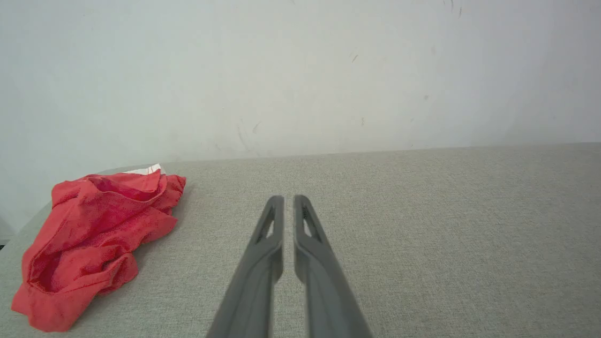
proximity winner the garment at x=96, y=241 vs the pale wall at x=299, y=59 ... The garment.
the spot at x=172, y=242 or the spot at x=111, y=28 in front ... The spot at x=172, y=242.
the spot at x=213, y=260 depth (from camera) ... 25.6 centimeters.
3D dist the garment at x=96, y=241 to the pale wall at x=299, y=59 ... 42.8 centimeters.
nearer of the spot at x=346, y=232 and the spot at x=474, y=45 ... The spot at x=346, y=232.
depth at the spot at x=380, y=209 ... 30.9 centimeters.
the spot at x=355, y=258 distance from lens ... 24.9 centimeters.
